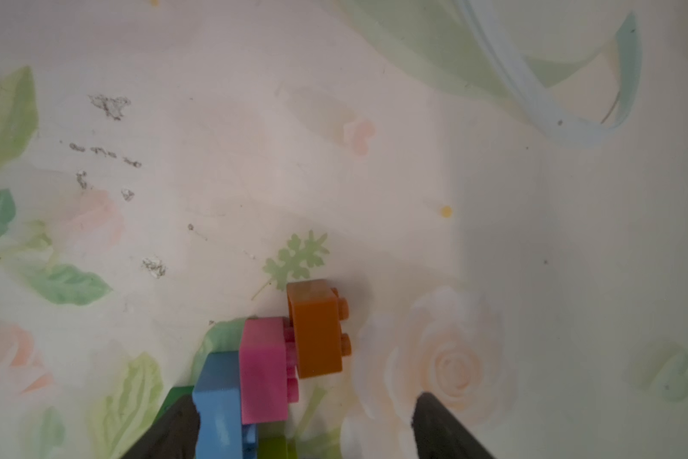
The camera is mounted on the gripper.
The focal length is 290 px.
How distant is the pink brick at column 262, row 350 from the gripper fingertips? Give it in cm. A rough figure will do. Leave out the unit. 3
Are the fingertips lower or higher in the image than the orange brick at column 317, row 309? lower
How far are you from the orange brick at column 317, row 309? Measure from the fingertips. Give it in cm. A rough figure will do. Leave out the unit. 4
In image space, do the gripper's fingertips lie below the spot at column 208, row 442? no
